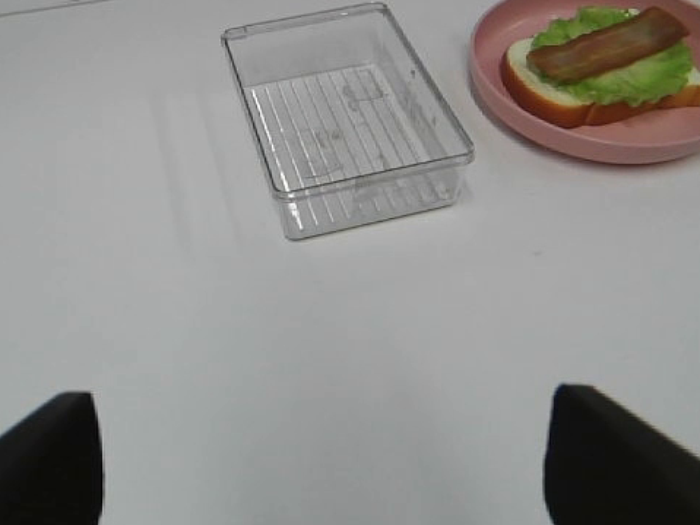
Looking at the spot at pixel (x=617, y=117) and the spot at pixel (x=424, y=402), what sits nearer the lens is the spot at pixel (x=424, y=402).
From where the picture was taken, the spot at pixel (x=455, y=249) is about 471 mm away.
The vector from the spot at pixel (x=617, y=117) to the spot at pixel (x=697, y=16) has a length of 130 mm.
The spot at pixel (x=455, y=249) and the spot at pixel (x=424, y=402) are 115 mm apart.
